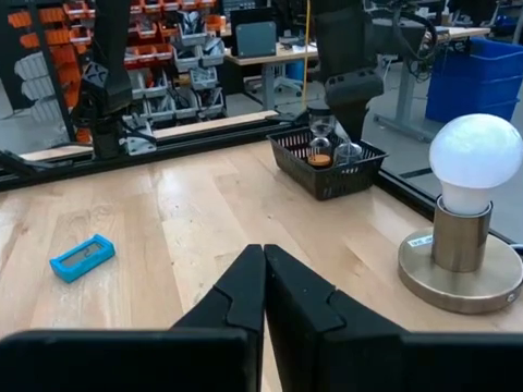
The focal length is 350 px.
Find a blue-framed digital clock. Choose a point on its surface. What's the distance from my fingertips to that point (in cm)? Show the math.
Where the fingertips would meet: at (261, 257), depth: about 10.9 cm
Blue-framed digital clock: at (93, 252), depth: about 40.4 cm
Forward = object depth - fingertip depth = 40.4 - 10.9 = 29.5 cm
Right of the fingertips: about -16.4 cm
Down from the fingertips: about 4.4 cm
Total distance = sqrt(forward^2 + right^2 + down^2) = sqrt(29.5^2 + (-16.4)^2 + 4.4^2) = 34.0 cm
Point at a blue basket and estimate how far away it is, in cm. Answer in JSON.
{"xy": [498, 59], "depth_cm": 252.6}
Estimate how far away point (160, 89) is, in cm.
210.0
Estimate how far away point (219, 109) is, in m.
2.224
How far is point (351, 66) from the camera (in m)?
0.398
